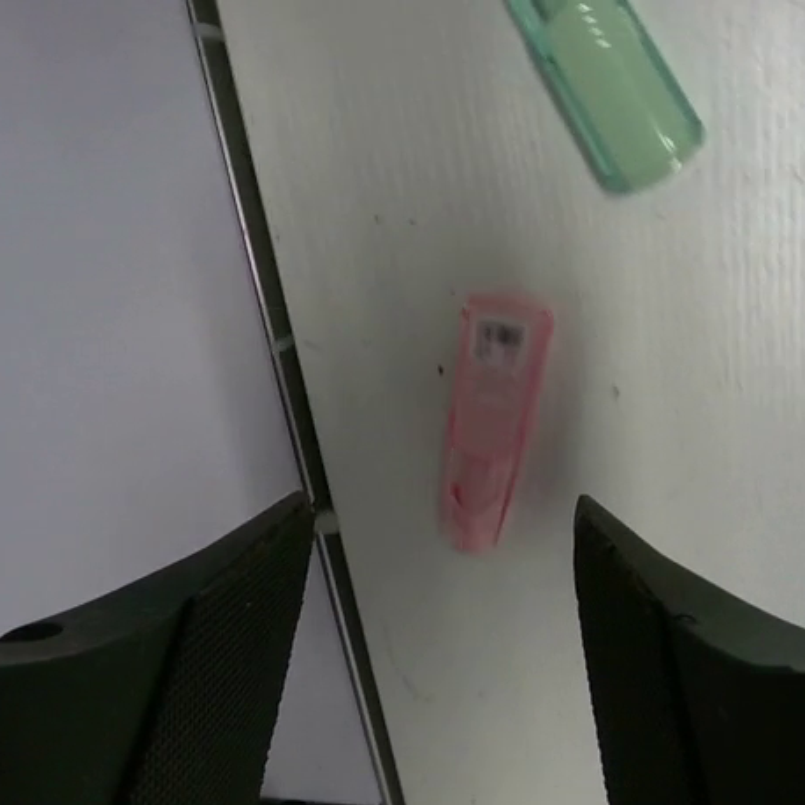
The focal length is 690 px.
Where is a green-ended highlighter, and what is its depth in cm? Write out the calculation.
Location: (635, 123)
Endpoints: (559, 103), (656, 50)
Apparent size = √((656 - 559)² + (103 - 50)²) = 111 px
Physical size ≈ 2.7 cm
Depth = focal length · physical size / apparent size = 690 · 2.7 / 111 = 16.8 cm
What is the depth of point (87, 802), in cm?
6.7
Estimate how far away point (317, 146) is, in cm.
20.4
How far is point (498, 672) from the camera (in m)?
0.249
